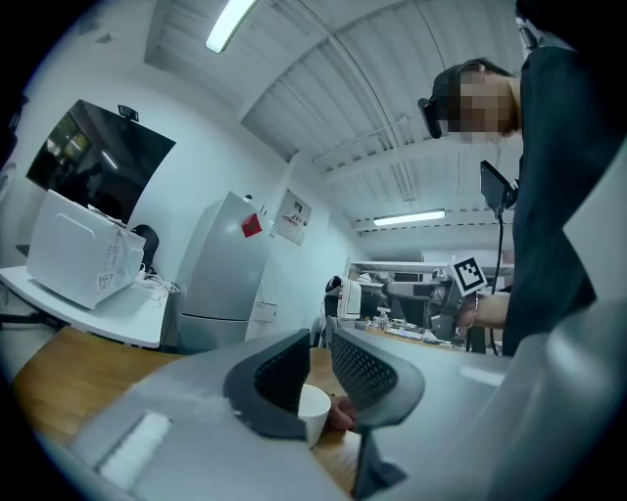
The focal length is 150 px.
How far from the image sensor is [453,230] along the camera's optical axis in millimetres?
2233

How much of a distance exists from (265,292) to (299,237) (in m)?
0.775

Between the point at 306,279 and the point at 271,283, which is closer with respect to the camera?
the point at 271,283

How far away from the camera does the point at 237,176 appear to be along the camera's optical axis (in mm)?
1408

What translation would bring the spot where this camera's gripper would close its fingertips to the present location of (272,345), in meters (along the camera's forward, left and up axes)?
(-0.032, 0.034, -0.002)

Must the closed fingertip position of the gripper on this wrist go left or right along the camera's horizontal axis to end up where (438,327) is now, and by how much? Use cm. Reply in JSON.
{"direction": "right", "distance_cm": 21.0}

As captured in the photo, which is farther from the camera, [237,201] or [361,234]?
[361,234]

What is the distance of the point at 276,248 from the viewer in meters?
1.615

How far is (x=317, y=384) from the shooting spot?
0.382 metres

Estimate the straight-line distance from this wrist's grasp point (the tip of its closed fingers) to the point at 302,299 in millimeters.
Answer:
1875

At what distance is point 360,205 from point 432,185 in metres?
1.305

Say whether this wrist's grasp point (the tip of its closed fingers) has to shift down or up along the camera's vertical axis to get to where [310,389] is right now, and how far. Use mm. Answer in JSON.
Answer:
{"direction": "down", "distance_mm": 216}

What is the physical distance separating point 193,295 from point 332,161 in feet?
7.450

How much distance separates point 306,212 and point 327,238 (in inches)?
29.43

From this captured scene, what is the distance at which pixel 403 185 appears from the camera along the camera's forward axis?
193.5cm

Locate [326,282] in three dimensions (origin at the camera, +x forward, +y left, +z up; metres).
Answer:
(2.482, -0.166, -0.502)

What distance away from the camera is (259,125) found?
5.120 feet

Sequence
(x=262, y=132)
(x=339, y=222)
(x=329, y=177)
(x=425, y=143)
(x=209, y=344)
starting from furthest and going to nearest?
(x=339, y=222), (x=329, y=177), (x=262, y=132), (x=425, y=143), (x=209, y=344)

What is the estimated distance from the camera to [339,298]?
139.3cm

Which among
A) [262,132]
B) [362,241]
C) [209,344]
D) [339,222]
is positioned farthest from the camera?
[362,241]

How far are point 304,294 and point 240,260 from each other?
1.123m

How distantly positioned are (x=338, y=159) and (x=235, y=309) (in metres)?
2.204

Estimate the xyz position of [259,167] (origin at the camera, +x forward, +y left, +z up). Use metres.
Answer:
(1.597, 0.710, 1.049)

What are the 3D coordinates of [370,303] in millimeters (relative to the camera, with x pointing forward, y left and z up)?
(2264, -878, -834)

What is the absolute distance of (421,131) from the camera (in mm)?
1139

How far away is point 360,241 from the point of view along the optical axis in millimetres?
3458

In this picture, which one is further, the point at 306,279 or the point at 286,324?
the point at 306,279
